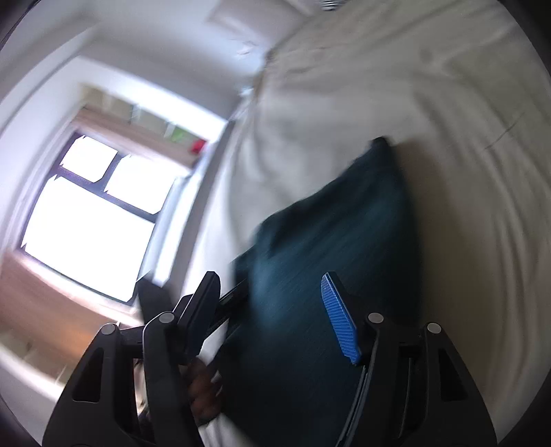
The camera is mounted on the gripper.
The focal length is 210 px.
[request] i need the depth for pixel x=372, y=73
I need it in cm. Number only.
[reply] 26.2
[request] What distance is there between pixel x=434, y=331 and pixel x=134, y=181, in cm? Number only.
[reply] 264.0
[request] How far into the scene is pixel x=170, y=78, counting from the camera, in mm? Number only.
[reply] 1483
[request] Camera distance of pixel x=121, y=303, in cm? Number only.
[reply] 166.1
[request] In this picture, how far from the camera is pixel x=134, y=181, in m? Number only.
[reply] 2.052
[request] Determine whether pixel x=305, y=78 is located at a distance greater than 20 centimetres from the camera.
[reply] Yes
